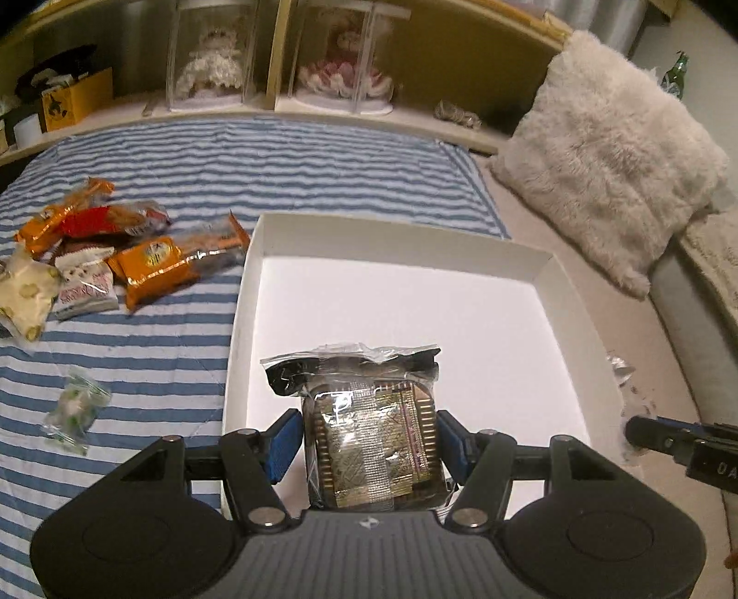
**Question:** Check: the foil-wrapped biscuit pack at (371,437) nearer than 2 inches to camera? Format: JSON
**Answer:** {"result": false}

**Question:** From the camera, how far is the tray at (544,265) (inches)? Format: JSON
**Answer:** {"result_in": 14.0}

**Question:** Can you tell how far the striped bed at (300,161) is from the camera (inches)? Format: JSON
**Answer:** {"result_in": 15.7}

